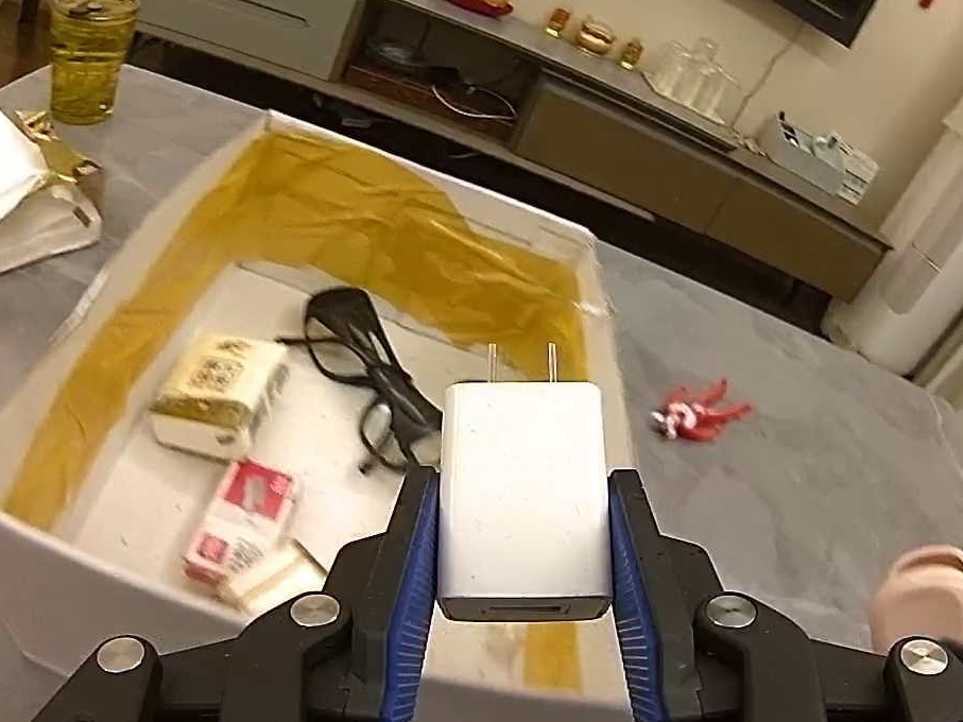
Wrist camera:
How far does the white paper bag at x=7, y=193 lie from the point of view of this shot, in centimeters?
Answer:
roughly 30.4 centimeters
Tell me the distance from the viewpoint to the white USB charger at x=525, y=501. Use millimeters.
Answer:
roughly 110 millimeters
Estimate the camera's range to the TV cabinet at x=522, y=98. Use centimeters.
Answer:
roughly 165.5 centimeters
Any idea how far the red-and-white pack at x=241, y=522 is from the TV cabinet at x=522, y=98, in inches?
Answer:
roughly 60.8 inches
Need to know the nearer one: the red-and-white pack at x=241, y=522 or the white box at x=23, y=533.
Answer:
the white box
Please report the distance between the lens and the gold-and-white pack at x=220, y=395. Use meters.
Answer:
roughly 0.301 meters
